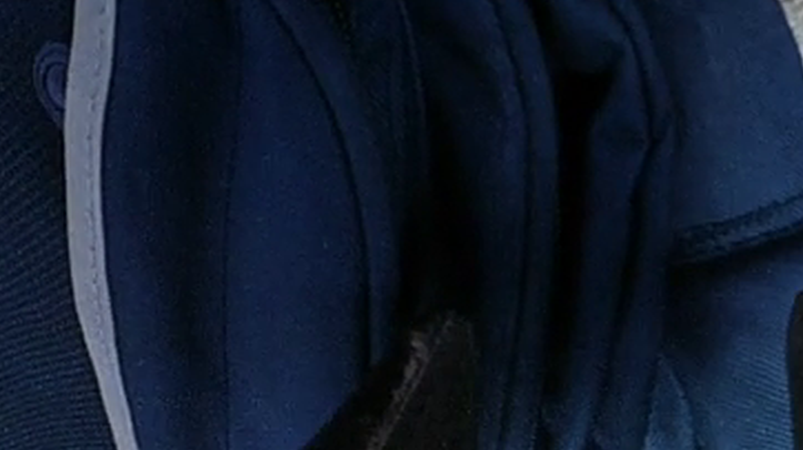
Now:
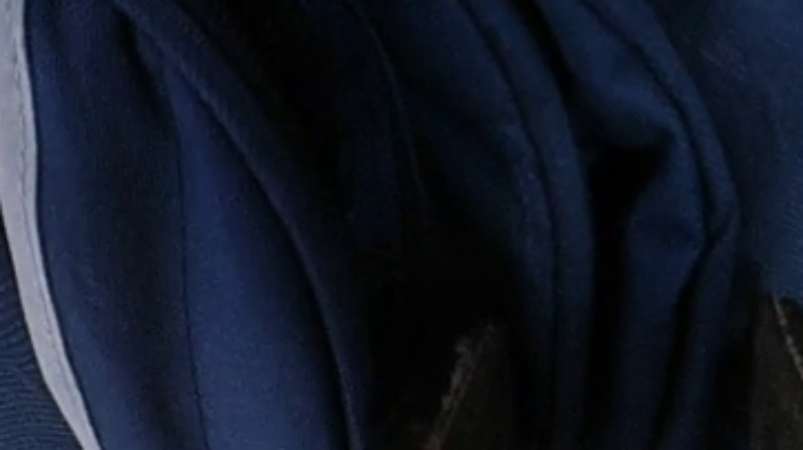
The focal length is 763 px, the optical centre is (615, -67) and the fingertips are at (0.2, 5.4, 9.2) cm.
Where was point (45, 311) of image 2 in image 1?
[92, 224]
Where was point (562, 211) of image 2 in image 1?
[535, 119]
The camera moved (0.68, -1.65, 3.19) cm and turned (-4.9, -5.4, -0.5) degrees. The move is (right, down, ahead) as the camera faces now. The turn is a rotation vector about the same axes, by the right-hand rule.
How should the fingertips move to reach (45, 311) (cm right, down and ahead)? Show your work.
Same point in image 1: (92, 224)
Lens distortion: too large to triangulate
Estimated depth ≈ 7.5 cm
Right of the camera ≈ -7.9 cm
Down from the camera ≈ 5.2 cm
Offset = (right, down, depth) − fingertips = (-7.9, 5.2, 7.5) − (0.2, 5.4, 9.2) = (-8.1, -0.2, -1.7) cm
Is that point where the fingertips would close? no
